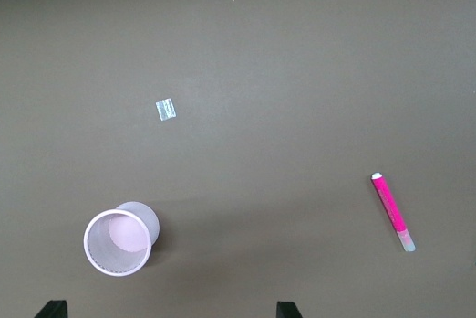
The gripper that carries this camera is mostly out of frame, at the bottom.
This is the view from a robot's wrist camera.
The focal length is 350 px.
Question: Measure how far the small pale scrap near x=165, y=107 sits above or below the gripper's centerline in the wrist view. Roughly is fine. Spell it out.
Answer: Up thirteen centimetres

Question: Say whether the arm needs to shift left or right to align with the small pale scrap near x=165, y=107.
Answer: Left

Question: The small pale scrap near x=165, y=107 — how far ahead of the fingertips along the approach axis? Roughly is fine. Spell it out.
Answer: Thirty-nine centimetres

